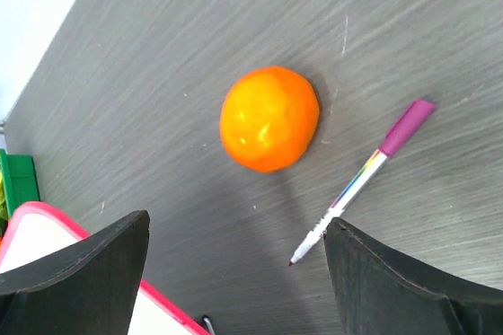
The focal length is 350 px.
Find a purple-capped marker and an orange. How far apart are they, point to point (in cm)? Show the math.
Purple-capped marker: pixel (362, 182), depth ≈ 25.4 cm
Orange: pixel (269, 117), depth ≈ 25.1 cm
Gap across the image ≈ 8.2 cm
Depth gap = 25.4 − 25.1 = 0.3 cm
Distance = √(gap across the image² + depth gap²) = √(8.2² + 0.3²) = 8.2 cm
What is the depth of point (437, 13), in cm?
22.1
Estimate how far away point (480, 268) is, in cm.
21.6
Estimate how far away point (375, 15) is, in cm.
24.7
